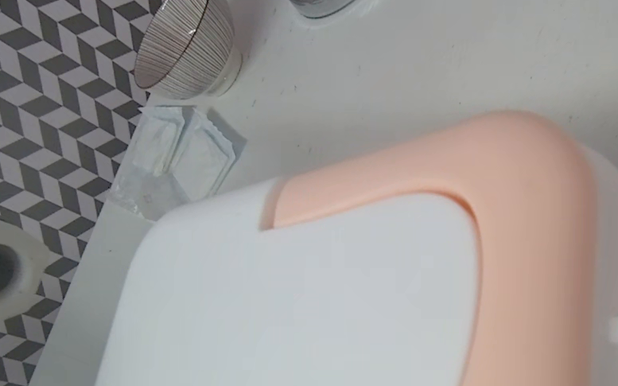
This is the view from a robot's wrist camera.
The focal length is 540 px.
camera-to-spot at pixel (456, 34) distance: 36.5cm
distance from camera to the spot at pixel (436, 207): 10.2cm
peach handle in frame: yes
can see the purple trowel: no
